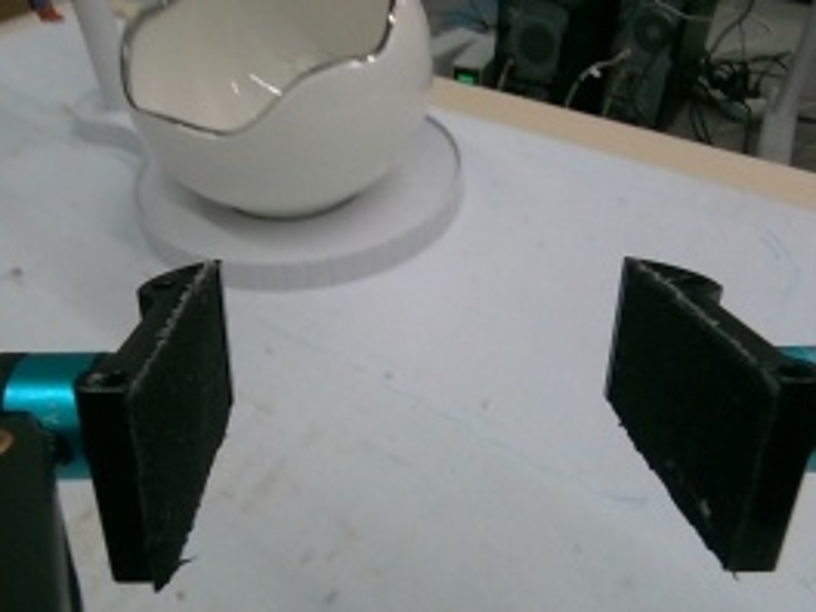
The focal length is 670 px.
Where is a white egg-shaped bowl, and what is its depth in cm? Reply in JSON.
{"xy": [279, 60], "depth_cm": 34.0}
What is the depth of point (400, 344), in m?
0.266
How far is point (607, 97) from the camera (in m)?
1.629
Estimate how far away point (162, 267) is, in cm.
31.1
